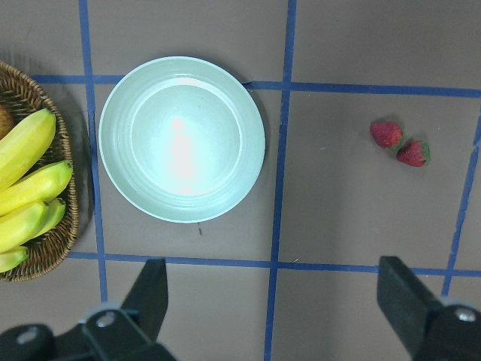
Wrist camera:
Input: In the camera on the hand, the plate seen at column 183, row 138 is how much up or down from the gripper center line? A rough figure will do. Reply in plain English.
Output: Jog 3 centimetres up.
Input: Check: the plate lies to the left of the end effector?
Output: Yes.
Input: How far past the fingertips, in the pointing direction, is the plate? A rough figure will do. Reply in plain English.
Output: 28 centimetres from the fingertips.
